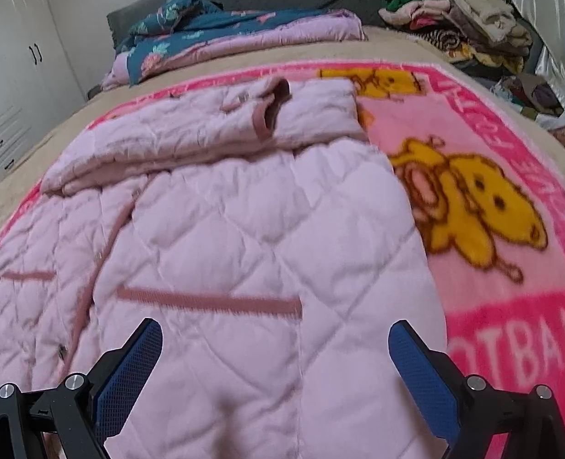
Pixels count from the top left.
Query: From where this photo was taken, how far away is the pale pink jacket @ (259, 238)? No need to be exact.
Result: 211 mm
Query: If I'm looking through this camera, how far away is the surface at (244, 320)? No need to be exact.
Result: 166 mm
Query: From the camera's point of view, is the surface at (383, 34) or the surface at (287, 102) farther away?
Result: the surface at (383, 34)
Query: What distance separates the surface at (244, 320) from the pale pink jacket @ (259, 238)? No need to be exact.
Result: 67 mm
